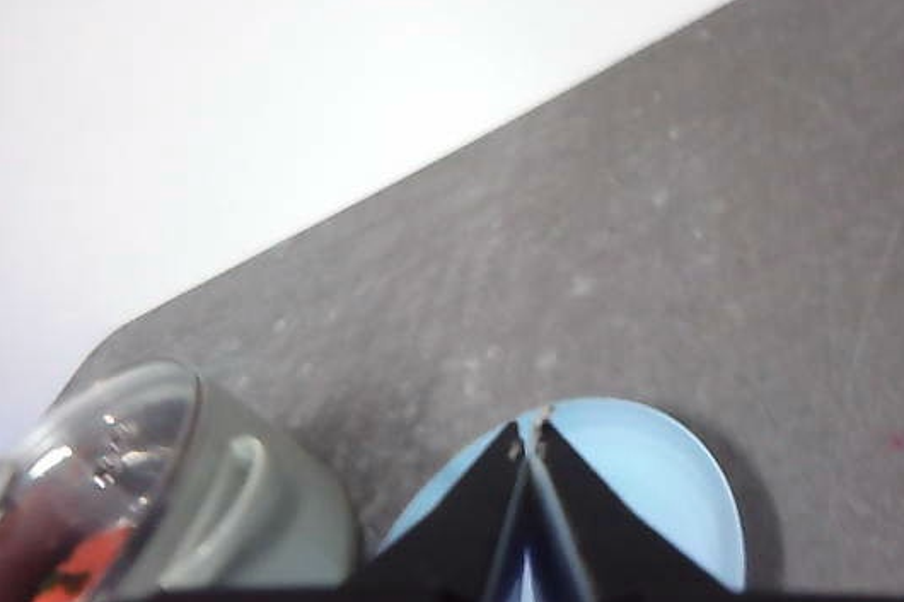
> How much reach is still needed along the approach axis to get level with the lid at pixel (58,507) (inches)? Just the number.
10.8
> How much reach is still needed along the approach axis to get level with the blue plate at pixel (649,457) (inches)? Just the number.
7.9
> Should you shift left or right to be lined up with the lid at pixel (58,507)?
left
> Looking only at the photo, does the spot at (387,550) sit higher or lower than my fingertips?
lower
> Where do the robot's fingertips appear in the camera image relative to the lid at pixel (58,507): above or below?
above
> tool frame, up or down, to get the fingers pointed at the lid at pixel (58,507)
down
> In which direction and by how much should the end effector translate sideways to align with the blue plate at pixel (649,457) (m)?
right 0.058
